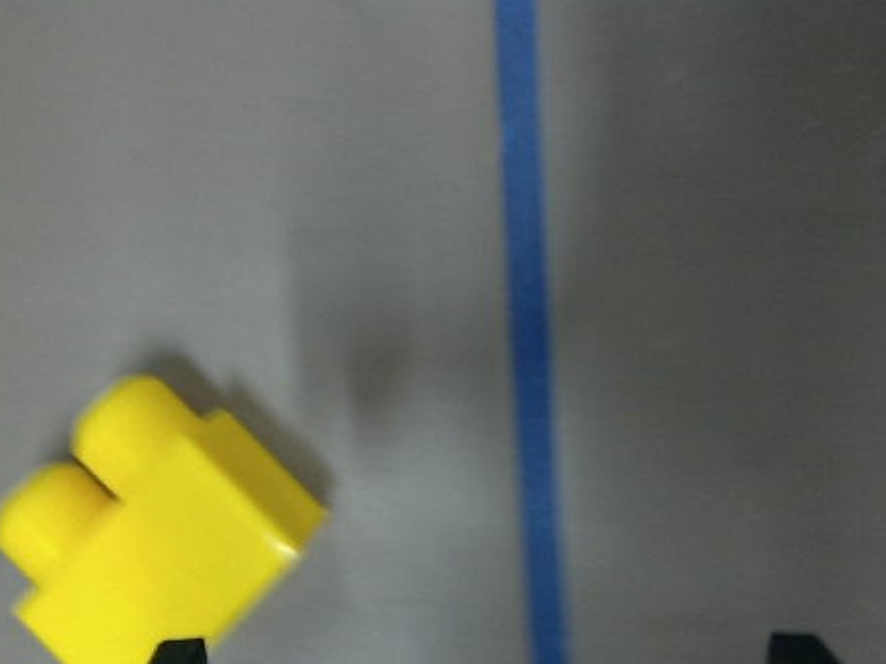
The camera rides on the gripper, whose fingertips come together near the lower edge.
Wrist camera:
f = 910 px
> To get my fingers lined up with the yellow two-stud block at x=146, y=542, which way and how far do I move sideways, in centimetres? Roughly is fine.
8 centimetres left, roughly.
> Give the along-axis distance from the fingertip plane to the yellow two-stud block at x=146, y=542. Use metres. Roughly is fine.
About 0.05 metres along the axis.
